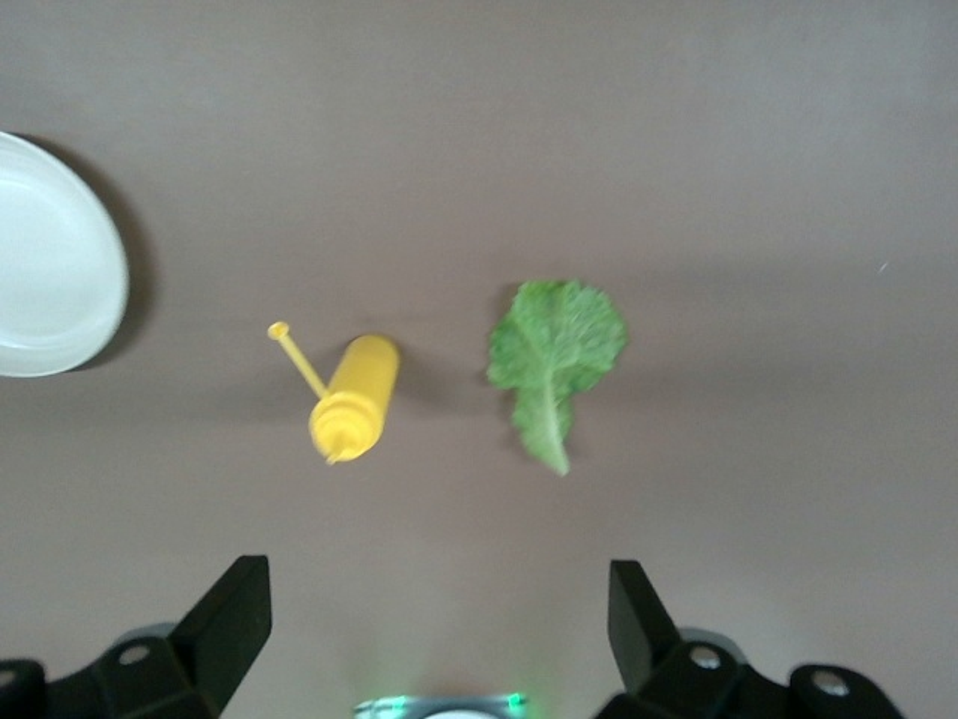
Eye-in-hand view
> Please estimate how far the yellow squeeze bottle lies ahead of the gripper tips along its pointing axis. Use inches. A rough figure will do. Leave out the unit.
8
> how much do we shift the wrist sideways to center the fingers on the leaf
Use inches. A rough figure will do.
3 to the right
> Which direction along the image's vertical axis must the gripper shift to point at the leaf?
up
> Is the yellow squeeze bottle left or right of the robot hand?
left
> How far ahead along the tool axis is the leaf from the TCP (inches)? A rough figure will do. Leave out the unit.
14
